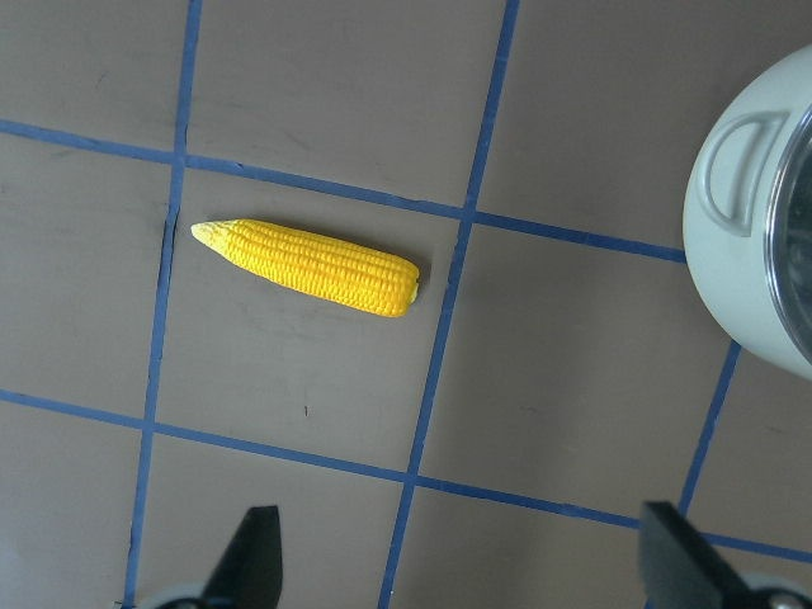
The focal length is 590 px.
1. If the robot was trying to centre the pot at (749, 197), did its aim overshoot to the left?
Yes.
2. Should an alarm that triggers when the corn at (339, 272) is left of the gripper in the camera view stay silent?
No.
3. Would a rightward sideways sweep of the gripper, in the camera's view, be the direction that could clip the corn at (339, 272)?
No.
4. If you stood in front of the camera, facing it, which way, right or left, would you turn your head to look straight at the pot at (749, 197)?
Left.
